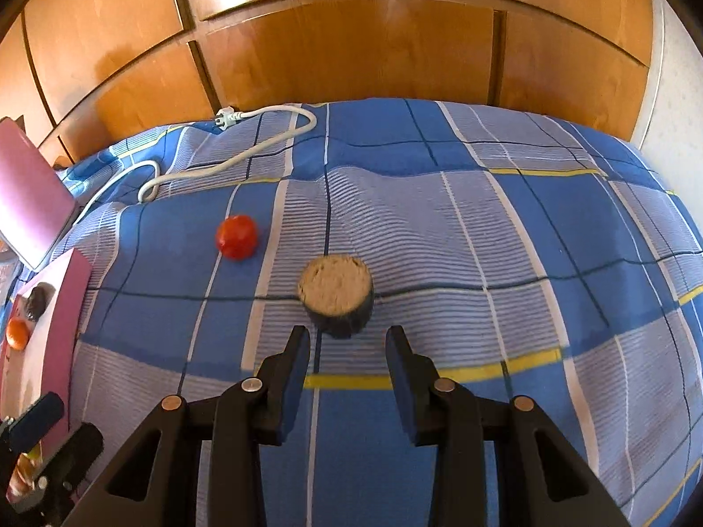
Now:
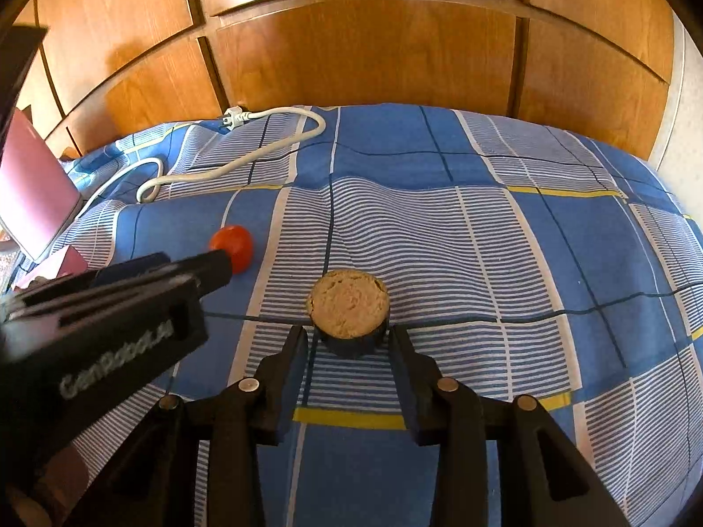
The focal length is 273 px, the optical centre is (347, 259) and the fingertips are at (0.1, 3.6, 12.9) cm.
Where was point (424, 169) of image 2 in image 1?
[411, 156]
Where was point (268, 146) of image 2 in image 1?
[263, 143]
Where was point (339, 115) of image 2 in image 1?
[328, 110]
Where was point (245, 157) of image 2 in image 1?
[242, 153]
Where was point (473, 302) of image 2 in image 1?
[461, 273]
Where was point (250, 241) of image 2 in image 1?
[255, 229]
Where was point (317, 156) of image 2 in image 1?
[311, 150]
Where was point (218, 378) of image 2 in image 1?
[232, 357]
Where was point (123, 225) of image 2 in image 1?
[126, 224]
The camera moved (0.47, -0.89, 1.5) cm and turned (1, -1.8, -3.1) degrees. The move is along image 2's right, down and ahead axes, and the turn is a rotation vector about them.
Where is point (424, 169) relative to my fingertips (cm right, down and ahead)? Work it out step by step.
Match in image 1: (411, 156)
Lens distortion: small
With the camera's turn undone = (411, 156) rotated by (-1, 1.8, 3.1) degrees = (425, 164)
Disparity in y = 164 - 169 = -5 px, too small to triangulate
Depth ≈ 19.9 cm
Right of the camera ≈ 6.1 cm
Down from the camera ≈ -7.1 cm
Offset = (right, down, depth) - fingertips = (6.1, -7.1, 19.9) - (0.1, 3.6, 12.9) = (6.0, -10.7, 7.0) cm
Would the fingertips close on that exact spot? no
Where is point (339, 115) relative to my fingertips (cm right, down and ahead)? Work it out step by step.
Match in image 1: (328, 110)
Lens distortion: too large to triangulate
Depth ≈ 26.6 cm
Right of the camera ≈ -0.8 cm
Down from the camera ≈ -15.7 cm
Offset = (right, down, depth) - fingertips = (-0.8, -15.7, 26.6) - (0.1, 3.6, 12.9) = (-0.9, -19.3, 13.7) cm
Would the fingertips close on that exact spot? no
